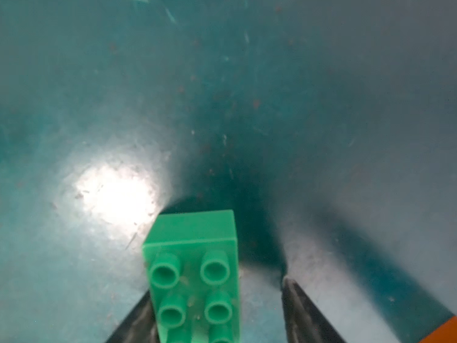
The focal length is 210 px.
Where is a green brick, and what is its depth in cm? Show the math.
Location: (190, 243)
Endpoints: (150, 290), (238, 286)
Size in pixels = √((238 − 150)² + (290 − 286)²) = 88 px
True size ≈ 3.1 cm
Depth = focal length × true size ÷ size in pixels = 210 × 3.1 ÷ 88 = 7.4 cm
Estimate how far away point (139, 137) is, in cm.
7.9
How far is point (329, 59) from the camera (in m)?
0.07
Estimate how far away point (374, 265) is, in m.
0.10
